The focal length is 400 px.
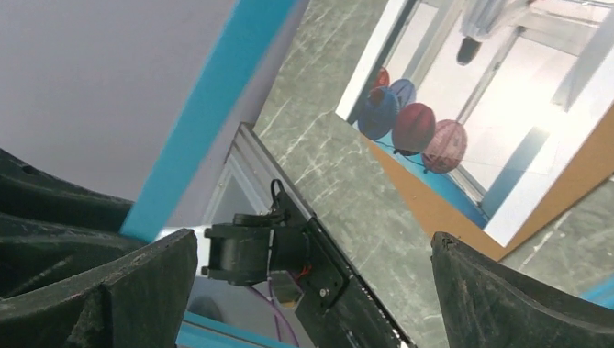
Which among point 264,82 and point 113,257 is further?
point 264,82

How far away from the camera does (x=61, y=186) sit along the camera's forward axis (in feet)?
0.820

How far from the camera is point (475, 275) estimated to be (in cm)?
10.0

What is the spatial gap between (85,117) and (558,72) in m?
0.634

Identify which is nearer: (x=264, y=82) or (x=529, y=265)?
(x=529, y=265)

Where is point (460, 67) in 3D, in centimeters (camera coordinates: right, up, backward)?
(16.5, 11.4, -42.3)

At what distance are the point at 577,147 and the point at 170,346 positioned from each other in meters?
0.346

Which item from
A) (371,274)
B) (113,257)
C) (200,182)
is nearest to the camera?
(113,257)

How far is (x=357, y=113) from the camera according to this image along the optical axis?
0.536 metres

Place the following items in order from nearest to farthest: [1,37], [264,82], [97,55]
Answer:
1. [1,37]
2. [97,55]
3. [264,82]

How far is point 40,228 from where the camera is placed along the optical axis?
221 mm

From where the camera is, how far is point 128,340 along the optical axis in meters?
0.099

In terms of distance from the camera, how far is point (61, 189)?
0.248 meters

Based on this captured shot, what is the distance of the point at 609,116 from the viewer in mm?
309

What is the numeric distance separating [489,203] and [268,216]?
0.280 m

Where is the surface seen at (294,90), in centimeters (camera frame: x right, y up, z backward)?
(-2.0, 13.7, -66.3)

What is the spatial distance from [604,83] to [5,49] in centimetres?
67.8

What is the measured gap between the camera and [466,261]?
0.108 metres

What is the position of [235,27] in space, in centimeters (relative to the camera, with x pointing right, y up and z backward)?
(-3.1, 6.3, -17.5)

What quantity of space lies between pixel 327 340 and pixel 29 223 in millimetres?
405

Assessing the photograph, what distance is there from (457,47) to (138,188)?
1.955 ft

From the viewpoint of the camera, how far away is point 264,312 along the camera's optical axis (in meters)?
0.650

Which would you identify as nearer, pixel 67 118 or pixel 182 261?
pixel 182 261
